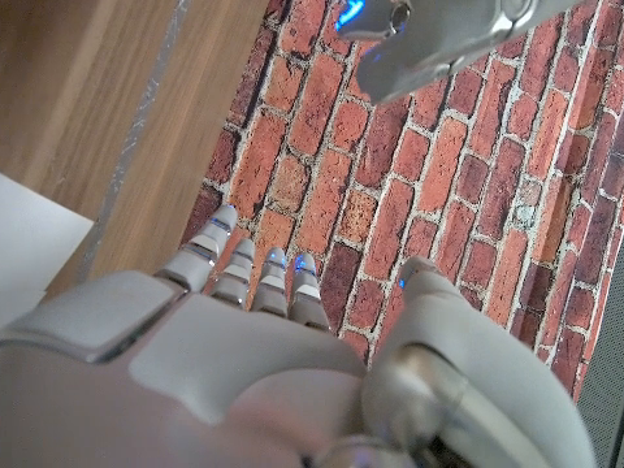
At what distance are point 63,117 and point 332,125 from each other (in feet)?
1.442

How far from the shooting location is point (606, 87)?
0.649m

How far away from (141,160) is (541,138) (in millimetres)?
747

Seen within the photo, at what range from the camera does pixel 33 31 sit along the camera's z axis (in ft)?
0.451

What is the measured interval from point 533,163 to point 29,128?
0.779 m

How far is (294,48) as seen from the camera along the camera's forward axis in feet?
1.784

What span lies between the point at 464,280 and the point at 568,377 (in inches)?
12.78

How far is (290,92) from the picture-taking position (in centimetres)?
53.9

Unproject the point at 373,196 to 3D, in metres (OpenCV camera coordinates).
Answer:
(0.118, -0.065, 0.556)

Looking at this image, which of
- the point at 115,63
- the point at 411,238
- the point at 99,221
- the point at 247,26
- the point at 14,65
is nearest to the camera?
the point at 14,65

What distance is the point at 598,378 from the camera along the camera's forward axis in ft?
3.517

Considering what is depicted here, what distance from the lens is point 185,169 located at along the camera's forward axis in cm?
39.9

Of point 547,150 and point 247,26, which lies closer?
point 247,26

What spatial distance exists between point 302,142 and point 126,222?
0.335m

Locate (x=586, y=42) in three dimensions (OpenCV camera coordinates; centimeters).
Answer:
(59.5, -38.3, 64.8)

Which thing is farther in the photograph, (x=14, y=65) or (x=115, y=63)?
(x=115, y=63)

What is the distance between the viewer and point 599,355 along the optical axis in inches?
42.78

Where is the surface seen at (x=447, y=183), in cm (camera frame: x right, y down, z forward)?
(27.1, -9.2, 58.4)

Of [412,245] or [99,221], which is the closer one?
[99,221]

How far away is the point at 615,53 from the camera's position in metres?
0.658

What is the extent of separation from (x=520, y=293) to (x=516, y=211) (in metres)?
0.159

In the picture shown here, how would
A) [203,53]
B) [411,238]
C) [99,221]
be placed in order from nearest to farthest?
[99,221]
[203,53]
[411,238]

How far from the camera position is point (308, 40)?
0.549m
